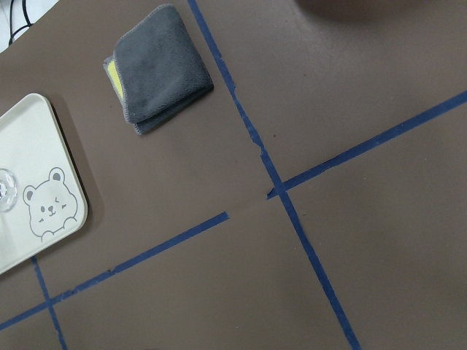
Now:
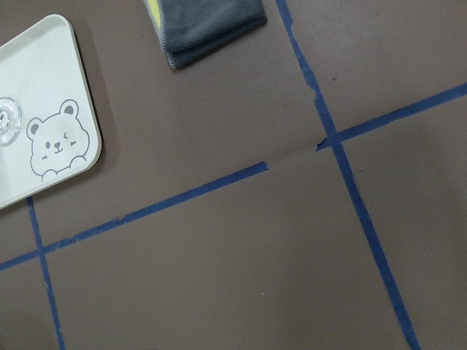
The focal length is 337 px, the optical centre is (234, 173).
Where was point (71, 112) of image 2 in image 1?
[58, 179]
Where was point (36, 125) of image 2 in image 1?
[31, 192]
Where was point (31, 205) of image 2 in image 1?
[35, 262]
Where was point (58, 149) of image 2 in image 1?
[51, 212]
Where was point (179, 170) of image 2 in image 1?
[156, 224]
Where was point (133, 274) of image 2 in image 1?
[128, 317]
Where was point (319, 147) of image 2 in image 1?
[268, 197]
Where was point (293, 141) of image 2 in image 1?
[247, 193]
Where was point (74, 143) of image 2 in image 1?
[65, 206]
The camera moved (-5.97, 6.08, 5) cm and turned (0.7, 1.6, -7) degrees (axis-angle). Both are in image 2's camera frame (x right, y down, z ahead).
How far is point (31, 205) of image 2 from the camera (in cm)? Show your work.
Match in image 1: (35, 262)
Lens distortion: small
Without the rotation = (35, 262) rotated by (-0.7, -1.6, 7) degrees = (12, 242)
Shift in y = 242 - 205 = 37 px
Pixels from centre = 242 - 173 = 69 px
Depth = (focal length × move down - pixels from centre × move ahead) / shift = (337 × 6.08 - 69 × 5) / 37 = (2048.96 - 345) / 37 = 1703.96 / 37 = 46.1 cm
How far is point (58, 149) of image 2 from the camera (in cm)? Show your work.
Match in image 1: (51, 212)
Lens distortion: small
Without the rotation = (51, 212) rotated by (-0.7, -1.6, 7) degrees = (35, 193)
Shift in y = 193 - 149 = 44 px
Pixels from centre = 193 - 173 = 20 px
Depth = (focal length × move down - pixels from centre × move ahead) / shift = (337 × 6.08 - 20 × 5) / 44 = (2048.96 - 100) / 44 = 1948.96 / 44 = 44.3 cm
